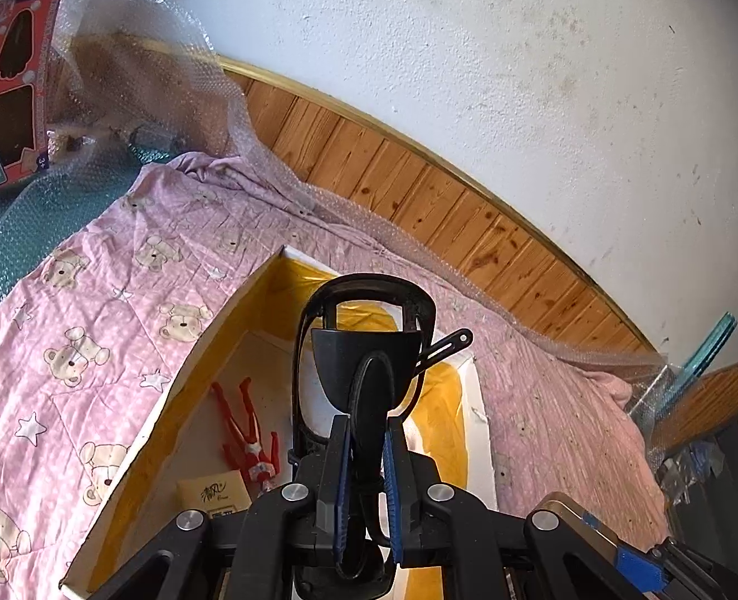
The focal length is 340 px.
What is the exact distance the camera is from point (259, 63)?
50.6 centimetres

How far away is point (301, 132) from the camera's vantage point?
584 mm

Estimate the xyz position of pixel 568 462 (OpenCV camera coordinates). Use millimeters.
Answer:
(377, 293, 508)

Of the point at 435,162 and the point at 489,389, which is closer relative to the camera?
the point at 489,389

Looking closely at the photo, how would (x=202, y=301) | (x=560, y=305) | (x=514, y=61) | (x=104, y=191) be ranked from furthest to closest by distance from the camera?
(x=560, y=305)
(x=514, y=61)
(x=104, y=191)
(x=202, y=301)

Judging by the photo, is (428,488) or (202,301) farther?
(202,301)

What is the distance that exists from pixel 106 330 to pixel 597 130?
87.7 centimetres

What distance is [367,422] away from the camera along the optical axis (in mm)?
104

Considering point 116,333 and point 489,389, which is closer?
point 116,333

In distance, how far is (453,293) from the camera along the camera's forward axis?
2.425 feet

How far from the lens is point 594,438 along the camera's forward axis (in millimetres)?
635

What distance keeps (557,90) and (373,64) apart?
35.7 centimetres

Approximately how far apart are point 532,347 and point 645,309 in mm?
415

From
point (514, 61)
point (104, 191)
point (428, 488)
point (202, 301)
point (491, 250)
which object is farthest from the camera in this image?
point (491, 250)

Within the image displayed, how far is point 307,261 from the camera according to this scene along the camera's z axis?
1.019ft

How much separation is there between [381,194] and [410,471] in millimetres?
624

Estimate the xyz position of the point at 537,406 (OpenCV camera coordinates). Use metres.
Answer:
(0.334, 0.203, 0.592)

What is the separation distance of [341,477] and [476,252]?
0.696 meters

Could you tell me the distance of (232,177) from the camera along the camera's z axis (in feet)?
1.942

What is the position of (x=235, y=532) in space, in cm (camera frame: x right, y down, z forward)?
(-3.2, 5.3, 6.2)

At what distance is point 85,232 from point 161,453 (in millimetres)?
322

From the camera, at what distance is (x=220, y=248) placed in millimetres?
453

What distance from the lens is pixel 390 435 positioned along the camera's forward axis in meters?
0.100
